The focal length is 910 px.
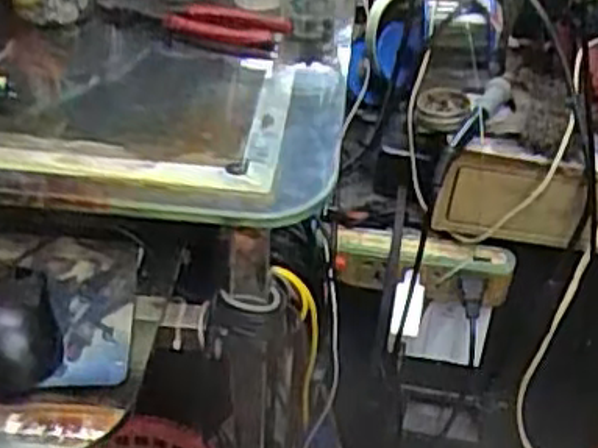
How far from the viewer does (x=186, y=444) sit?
113.6cm

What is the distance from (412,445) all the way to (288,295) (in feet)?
1.340

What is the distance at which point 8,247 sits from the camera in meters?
0.760

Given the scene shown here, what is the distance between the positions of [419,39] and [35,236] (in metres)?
0.381

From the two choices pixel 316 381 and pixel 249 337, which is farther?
pixel 316 381

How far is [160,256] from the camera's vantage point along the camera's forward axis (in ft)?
2.375

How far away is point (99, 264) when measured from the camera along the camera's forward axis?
29.13 inches

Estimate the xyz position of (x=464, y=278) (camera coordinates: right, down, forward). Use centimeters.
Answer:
(14.9, 4.9, 80.3)

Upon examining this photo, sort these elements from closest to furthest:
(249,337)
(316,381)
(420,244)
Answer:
(249,337)
(420,244)
(316,381)

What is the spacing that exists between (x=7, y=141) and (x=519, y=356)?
1.697 feet

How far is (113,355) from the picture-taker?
0.660m

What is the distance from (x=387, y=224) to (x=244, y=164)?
0.212 m

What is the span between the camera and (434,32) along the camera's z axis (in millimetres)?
816

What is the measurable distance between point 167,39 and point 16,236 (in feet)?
0.712

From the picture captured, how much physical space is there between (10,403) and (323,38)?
0.392m

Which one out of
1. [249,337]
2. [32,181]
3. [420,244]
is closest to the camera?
[32,181]

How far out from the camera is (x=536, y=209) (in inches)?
29.80

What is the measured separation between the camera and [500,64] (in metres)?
0.840

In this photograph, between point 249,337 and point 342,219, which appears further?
point 342,219

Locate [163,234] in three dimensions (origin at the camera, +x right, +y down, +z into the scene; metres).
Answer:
(-0.102, 0.009, 0.704)

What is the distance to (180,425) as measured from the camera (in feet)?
3.738

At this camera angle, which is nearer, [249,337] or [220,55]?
[249,337]

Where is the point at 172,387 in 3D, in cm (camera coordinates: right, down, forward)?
(-15.3, 20.2, 112.3)
